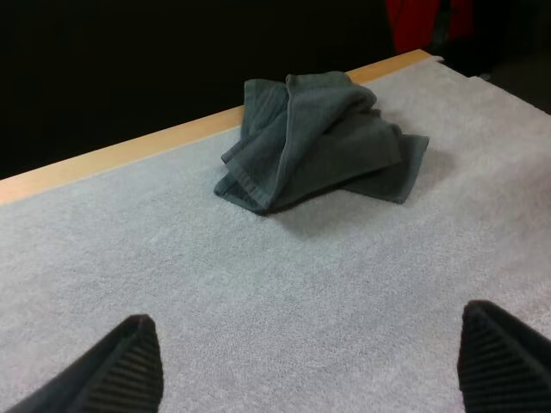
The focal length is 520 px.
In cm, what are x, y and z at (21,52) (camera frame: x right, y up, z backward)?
(-45.0, 27.9, -89.6)

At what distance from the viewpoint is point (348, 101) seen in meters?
0.67

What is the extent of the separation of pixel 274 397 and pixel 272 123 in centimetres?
34.2

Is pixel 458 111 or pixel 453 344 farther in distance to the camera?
pixel 458 111

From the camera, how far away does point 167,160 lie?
714 millimetres

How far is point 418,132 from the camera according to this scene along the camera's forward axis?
2.445 feet

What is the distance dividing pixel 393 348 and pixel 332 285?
9.2 cm

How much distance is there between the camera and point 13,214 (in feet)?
2.10

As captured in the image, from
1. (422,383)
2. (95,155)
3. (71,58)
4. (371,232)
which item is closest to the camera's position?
(422,383)

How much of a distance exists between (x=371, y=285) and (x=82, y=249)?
1.057 feet

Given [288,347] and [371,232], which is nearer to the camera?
[288,347]

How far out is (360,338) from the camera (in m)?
0.49

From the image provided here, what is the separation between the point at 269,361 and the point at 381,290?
13.8cm

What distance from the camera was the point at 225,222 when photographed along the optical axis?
617mm

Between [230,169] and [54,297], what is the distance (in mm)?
240

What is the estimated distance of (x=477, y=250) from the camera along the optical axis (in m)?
0.57

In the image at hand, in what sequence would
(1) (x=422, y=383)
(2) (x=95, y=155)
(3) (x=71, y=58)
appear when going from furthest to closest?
(3) (x=71, y=58) → (2) (x=95, y=155) → (1) (x=422, y=383)

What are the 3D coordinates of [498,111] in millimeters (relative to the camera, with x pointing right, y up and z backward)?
(314, 155, -782)

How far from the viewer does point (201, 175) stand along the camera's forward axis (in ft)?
2.26

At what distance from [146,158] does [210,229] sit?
178 millimetres

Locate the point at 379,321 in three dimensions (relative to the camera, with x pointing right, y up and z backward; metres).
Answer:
(0.089, -0.102, -0.505)

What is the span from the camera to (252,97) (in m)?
0.75

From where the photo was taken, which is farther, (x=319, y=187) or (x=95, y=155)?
(x=95, y=155)
